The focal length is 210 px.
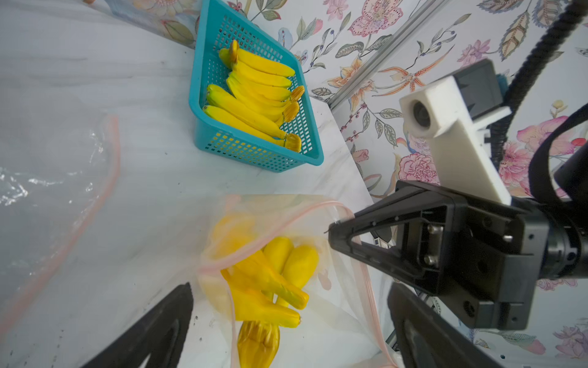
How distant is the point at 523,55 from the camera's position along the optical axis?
0.519m

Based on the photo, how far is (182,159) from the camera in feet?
1.125

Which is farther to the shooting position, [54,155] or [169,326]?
[54,155]

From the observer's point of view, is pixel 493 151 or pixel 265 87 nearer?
pixel 493 151

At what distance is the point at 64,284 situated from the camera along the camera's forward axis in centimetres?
20.6

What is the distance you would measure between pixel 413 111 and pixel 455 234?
0.266 ft

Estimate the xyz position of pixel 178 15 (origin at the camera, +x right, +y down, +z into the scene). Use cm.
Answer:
(-24.5, -33.4, 44.9)

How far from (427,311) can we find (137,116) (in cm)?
41.0

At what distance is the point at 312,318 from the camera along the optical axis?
14.23 inches

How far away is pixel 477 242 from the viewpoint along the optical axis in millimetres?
120

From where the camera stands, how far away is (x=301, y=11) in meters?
0.537

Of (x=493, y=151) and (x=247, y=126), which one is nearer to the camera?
(x=493, y=151)

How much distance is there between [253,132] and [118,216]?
0.774ft

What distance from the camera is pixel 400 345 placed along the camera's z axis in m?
0.087

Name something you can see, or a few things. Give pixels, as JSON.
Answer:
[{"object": "pink zip strip", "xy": [296, 217]}]

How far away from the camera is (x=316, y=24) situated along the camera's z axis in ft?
1.905

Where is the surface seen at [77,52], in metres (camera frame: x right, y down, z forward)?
(-0.325, -0.180, 0.313)

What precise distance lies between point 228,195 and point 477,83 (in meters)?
0.338
